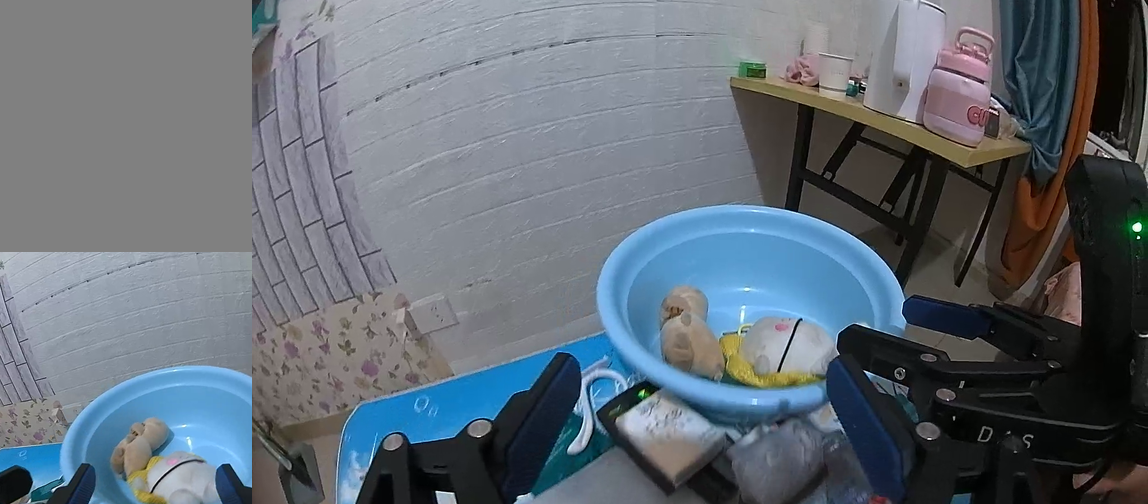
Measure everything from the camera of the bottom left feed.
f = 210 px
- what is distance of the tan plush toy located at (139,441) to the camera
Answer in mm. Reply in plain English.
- In camera coordinates, the tan plush toy located at (139,441) has a depth of 266 millimeters.
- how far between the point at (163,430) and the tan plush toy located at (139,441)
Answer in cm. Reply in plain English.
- As the crow flies, the point at (163,430) to the tan plush toy located at (139,441) is 4.7 centimeters.
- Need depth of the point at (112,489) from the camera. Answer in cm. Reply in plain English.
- Measured from the camera, the point at (112,489) is 21.6 centimeters away.
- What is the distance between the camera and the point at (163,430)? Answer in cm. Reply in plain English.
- From where the picture was taken, the point at (163,430) is about 29.4 centimeters away.
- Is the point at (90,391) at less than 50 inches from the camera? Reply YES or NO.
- YES
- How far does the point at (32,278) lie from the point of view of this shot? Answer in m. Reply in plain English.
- From where the picture was taken, the point at (32,278) is about 0.683 meters away.
